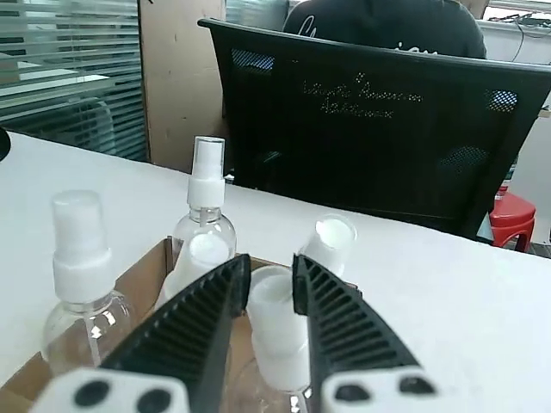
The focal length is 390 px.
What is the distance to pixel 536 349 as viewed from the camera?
34.4cm

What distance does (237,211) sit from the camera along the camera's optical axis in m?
0.508

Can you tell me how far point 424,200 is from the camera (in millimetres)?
647

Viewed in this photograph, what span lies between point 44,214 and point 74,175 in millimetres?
106

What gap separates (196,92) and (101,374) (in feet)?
4.338

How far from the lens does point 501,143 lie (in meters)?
0.566

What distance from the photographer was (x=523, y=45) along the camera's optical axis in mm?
1808

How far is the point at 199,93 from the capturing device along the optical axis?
4.325 ft

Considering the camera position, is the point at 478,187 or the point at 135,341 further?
the point at 478,187

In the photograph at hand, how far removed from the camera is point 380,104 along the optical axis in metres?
0.590

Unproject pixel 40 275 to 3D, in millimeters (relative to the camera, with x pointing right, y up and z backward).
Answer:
(-229, -65, -367)

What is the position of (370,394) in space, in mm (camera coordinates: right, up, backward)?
(16, -35, -72)

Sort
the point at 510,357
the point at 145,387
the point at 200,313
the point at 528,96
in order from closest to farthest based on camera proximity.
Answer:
1. the point at 145,387
2. the point at 200,313
3. the point at 510,357
4. the point at 528,96

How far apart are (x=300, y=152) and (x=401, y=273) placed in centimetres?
31.6

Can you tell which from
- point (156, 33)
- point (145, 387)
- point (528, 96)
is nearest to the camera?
point (145, 387)

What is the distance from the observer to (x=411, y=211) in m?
0.672

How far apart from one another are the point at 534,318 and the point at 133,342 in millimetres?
410

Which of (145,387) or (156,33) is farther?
(156,33)

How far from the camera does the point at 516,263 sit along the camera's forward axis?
45.4cm

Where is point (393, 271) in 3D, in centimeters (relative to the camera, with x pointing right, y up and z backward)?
(11.8, -6.9, -41.7)

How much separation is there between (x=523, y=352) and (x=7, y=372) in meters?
0.409

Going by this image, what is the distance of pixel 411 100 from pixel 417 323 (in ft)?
1.142
